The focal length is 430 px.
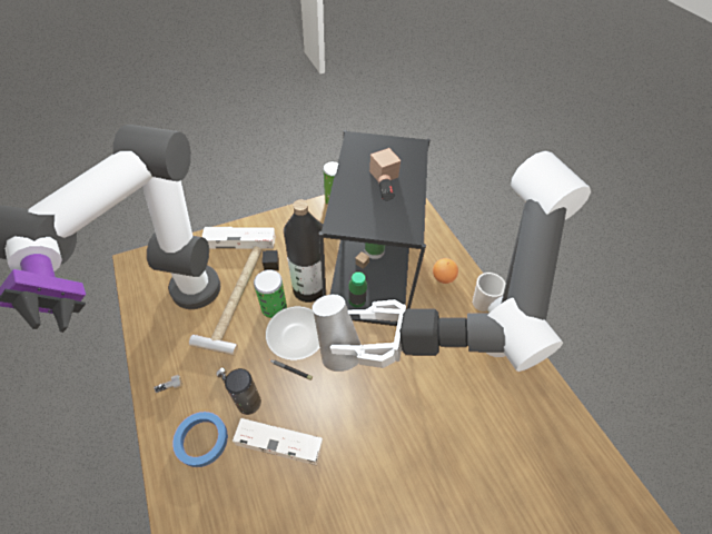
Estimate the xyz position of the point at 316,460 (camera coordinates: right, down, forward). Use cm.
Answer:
(-7.8, 38.3, 84.4)

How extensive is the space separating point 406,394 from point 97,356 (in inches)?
57.44

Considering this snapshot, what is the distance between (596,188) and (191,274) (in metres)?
2.407

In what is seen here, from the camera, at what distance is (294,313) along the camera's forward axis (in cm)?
105.9

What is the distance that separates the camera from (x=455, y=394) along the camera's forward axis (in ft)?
3.178

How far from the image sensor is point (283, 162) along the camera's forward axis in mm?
2555

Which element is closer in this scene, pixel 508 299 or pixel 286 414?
pixel 508 299

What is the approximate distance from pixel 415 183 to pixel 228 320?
554mm

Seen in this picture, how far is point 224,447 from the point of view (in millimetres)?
879

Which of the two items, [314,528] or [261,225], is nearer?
[314,528]

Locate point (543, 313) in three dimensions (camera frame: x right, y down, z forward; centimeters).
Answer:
(24.4, 6.0, 55.5)

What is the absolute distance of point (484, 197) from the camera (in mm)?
2430

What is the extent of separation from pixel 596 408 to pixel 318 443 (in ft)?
4.499

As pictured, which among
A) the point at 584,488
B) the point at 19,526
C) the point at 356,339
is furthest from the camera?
the point at 19,526

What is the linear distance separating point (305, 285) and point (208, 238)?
1.098 feet

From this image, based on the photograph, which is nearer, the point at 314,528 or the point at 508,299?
the point at 508,299

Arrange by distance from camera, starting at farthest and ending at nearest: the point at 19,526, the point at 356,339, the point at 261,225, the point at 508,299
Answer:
the point at 19,526 → the point at 261,225 → the point at 356,339 → the point at 508,299

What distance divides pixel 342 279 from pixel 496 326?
2.012 ft

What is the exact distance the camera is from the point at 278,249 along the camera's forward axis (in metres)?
1.203

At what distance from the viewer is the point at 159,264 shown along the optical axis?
37.69 inches

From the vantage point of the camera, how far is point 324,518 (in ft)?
2.674

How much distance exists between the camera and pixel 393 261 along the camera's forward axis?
1.172 meters

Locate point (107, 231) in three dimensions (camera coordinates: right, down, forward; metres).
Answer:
(-1.281, -0.181, 2.194)
